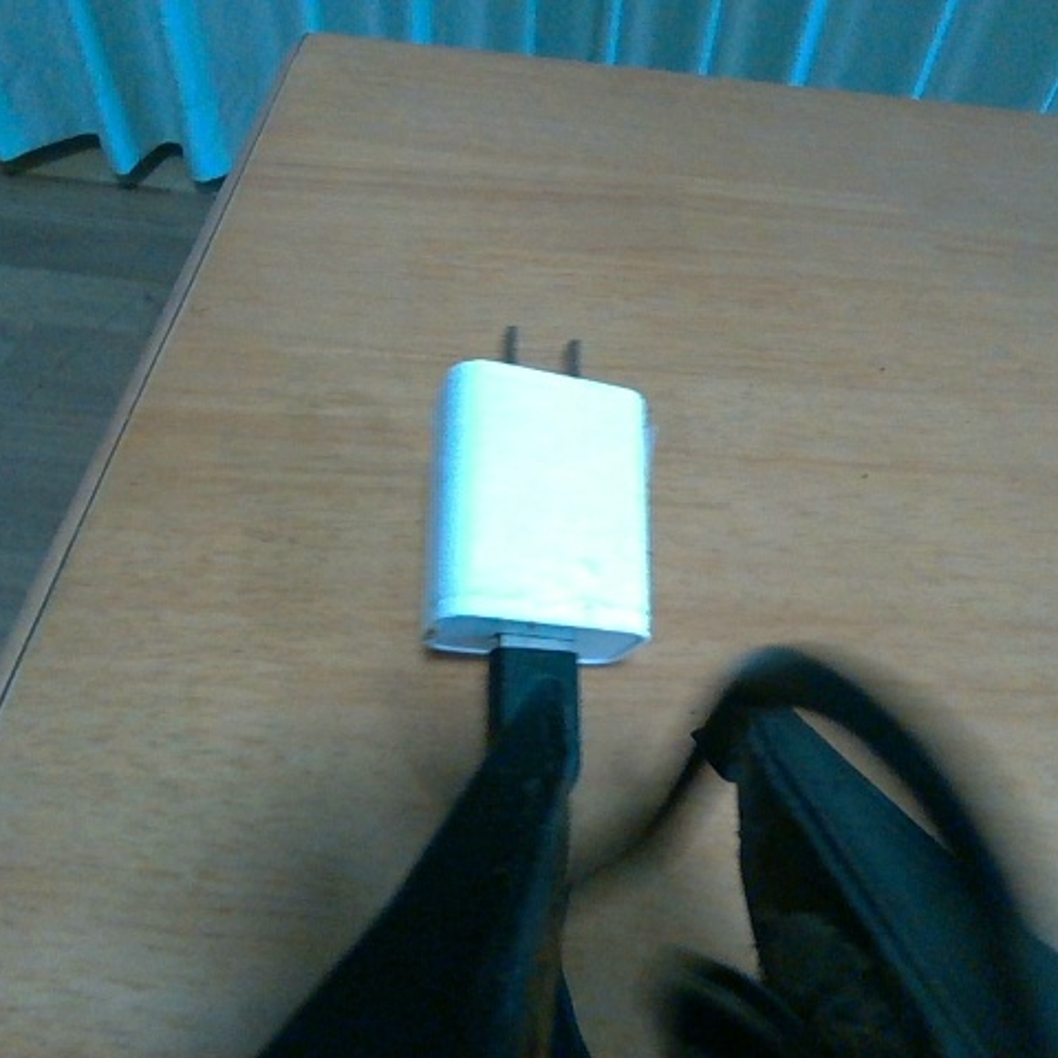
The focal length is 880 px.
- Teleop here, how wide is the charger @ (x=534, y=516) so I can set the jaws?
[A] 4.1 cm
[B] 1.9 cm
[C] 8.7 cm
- [A]
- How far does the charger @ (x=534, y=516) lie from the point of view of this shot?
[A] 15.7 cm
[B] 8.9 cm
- [A]
